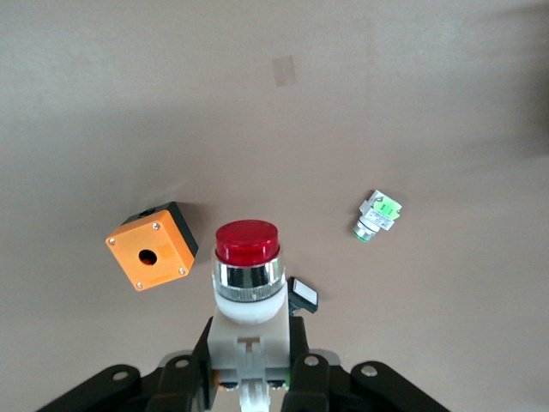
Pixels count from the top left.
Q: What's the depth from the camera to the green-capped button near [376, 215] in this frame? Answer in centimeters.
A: 40.9 centimeters
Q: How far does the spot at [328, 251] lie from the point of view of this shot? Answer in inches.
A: 18.1 inches
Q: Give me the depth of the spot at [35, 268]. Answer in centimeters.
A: 46.4 centimeters
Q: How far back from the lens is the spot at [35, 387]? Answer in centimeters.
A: 55.0 centimeters
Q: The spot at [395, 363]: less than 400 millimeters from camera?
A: No
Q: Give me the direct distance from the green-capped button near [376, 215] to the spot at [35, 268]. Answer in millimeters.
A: 471 millimeters
